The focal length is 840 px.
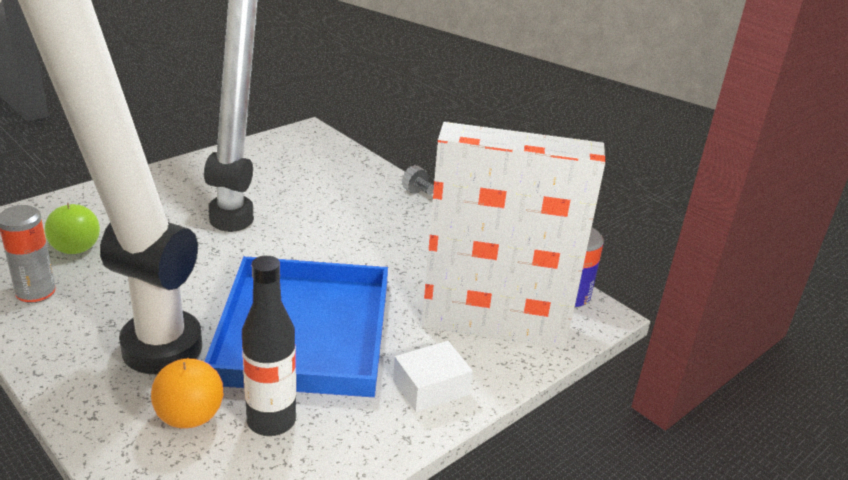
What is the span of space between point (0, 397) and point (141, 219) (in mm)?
1437

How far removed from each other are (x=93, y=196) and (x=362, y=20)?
348.6cm

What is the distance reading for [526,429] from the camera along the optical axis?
2153mm

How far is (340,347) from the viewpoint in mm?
1145

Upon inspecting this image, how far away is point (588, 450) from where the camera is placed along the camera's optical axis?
2.107m

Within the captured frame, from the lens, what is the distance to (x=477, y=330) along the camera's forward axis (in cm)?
118.6

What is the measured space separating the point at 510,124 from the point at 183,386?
2889mm

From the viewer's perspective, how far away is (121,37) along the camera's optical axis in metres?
4.232

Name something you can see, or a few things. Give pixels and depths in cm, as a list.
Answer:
- box (509, 232): 109.3 cm
- bolt (417, 181): 149.6 cm

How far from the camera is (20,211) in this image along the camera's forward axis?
113.1 centimetres

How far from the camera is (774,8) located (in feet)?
5.293

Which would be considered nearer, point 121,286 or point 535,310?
point 535,310

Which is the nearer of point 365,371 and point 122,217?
point 122,217

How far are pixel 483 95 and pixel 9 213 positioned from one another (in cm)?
300.9

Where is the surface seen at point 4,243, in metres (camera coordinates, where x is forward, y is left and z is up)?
(1.129, 0.563, -0.005)

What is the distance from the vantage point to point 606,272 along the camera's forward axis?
2779mm

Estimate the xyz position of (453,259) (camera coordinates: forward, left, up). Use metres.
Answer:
(1.128, -0.040, -0.026)

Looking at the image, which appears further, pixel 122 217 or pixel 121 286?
pixel 121 286
